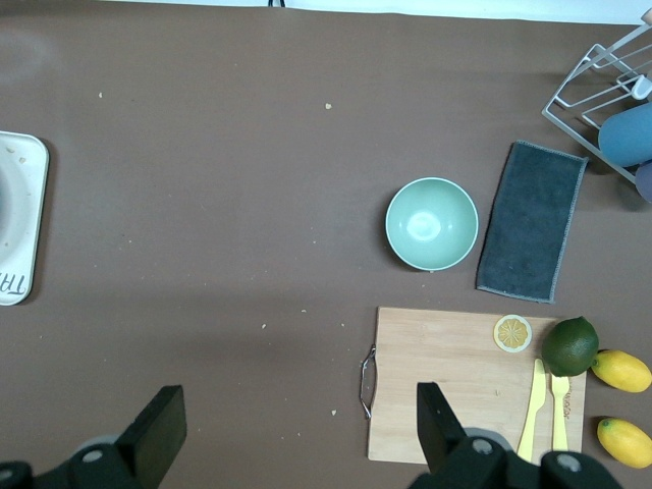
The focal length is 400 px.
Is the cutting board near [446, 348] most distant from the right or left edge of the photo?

left

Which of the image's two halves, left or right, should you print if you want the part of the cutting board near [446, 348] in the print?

right

